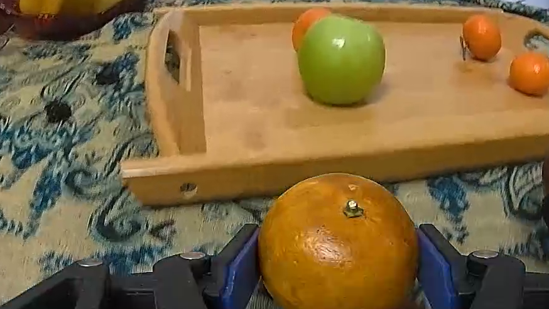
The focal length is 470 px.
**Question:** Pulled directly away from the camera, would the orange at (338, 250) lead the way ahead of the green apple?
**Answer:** No

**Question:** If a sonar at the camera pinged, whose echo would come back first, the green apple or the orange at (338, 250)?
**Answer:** The orange

